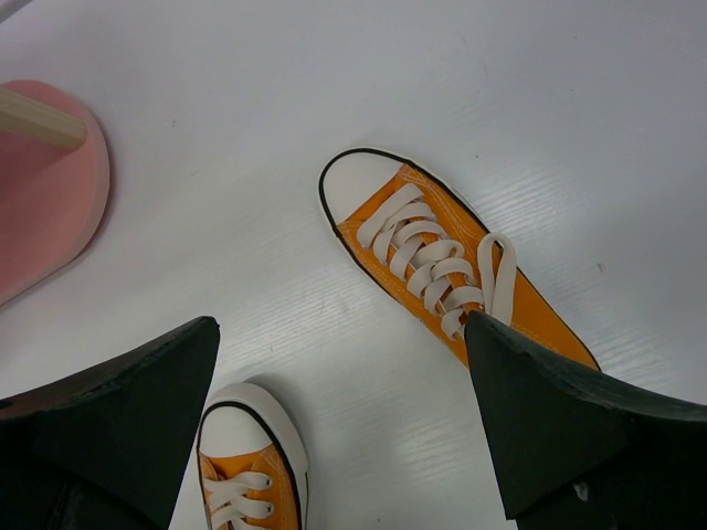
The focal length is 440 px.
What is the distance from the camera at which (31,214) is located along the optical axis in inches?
15.10

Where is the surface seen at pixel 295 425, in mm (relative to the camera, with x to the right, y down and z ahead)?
(-48, 126, 348)

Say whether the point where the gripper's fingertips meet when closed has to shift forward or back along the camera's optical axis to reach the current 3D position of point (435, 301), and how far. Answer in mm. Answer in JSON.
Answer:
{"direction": "forward", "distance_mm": 102}

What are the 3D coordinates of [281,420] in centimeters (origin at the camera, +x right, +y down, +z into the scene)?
(-5.6, 11.4, 32.7)

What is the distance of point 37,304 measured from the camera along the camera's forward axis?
413mm

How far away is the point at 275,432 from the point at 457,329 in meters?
0.162

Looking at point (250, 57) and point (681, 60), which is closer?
point (681, 60)

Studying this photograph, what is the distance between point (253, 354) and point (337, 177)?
16.2 centimetres

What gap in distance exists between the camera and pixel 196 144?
378 millimetres

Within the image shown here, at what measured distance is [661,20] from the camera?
11.64 inches

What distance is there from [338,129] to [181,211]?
0.505 feet

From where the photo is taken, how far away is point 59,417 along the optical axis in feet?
0.230

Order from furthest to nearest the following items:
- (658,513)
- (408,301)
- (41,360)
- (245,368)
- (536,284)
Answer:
(41,360)
(245,368)
(536,284)
(408,301)
(658,513)

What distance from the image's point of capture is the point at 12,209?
0.389 meters

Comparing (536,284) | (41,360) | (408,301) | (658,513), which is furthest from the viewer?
(41,360)

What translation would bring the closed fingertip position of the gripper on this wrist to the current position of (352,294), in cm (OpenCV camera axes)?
(0.3, 0.1, 19.1)

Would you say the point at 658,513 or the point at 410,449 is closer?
the point at 658,513

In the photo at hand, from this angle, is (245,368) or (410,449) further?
(245,368)

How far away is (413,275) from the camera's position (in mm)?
262

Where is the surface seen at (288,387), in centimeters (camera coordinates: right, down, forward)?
(-5.4, 9.5, 35.1)

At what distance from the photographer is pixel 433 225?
27.6 cm

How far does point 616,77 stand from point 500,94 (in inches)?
3.05

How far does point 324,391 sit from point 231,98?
0.257 m

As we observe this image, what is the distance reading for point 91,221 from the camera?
1.226 feet

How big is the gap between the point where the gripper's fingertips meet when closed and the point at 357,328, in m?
0.192

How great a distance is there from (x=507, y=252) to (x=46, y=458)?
24.2cm

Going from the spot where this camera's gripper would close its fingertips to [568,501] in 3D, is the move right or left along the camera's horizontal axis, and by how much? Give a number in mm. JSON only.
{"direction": "right", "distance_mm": 45}
